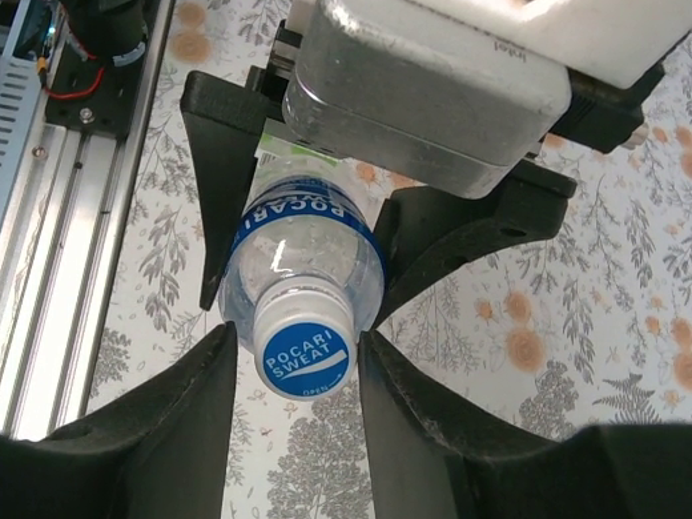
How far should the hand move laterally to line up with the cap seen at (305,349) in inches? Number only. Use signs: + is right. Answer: 0.1
